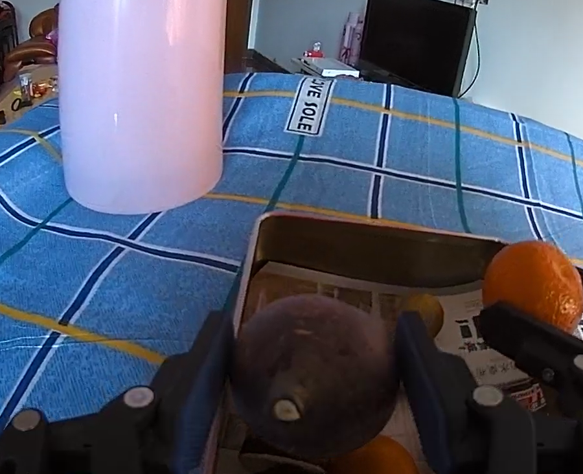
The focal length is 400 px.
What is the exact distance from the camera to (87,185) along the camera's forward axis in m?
0.262

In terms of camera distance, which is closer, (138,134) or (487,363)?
(487,363)

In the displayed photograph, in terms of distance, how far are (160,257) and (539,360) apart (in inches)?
8.23

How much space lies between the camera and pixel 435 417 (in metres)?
0.074

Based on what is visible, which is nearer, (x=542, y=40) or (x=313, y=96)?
(x=313, y=96)

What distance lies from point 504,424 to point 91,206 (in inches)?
11.30

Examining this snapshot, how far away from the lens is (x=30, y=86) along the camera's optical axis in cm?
136.1

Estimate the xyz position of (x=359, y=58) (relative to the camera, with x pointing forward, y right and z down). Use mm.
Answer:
(2041, 376, -1000)

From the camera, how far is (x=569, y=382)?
9.2 cm

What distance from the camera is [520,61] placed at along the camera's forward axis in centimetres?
129.3

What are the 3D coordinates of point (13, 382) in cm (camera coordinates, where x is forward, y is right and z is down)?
(14.6, -13.4, 7.1)

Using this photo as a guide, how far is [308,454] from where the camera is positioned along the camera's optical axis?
9.4cm

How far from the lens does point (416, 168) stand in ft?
1.177

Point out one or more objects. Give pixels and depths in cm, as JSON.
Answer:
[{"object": "tall pale-pink kettle", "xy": [144, 55], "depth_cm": 21.8}]

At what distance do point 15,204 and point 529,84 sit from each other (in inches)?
65.21

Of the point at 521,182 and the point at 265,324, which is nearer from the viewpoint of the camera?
the point at 265,324

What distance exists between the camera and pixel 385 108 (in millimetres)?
388

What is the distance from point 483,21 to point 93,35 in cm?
174.8
